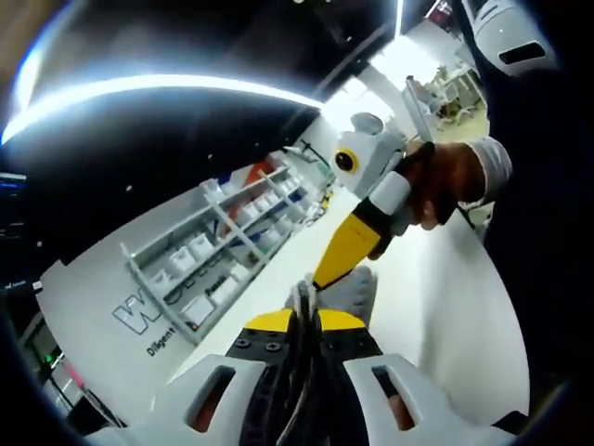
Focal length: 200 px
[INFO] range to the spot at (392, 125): 2.9 m
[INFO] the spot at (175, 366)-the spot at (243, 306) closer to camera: The spot at (243, 306)
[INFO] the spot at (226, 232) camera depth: 3.2 m
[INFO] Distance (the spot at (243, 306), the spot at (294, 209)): 3.2 m
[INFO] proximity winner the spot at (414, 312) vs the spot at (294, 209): The spot at (414, 312)
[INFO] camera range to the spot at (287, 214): 4.0 m
